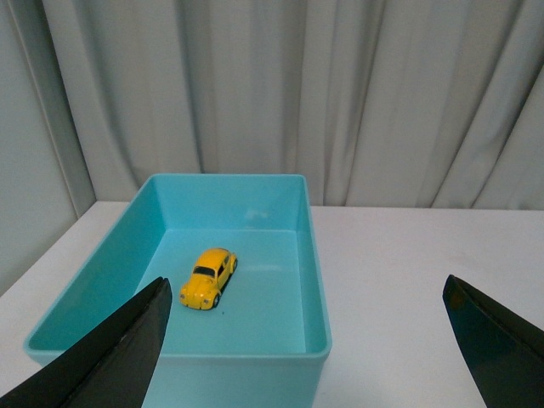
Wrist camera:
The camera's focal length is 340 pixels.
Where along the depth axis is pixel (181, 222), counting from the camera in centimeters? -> ~56.8 cm
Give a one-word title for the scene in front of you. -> Storage
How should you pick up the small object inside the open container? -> Grip its sides gently
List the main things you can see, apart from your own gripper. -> Toy car, teal bin, white table, pale curtains
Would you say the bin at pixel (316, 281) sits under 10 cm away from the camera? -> nope
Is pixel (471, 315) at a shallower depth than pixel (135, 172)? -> yep
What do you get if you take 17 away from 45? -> Twenty-eight
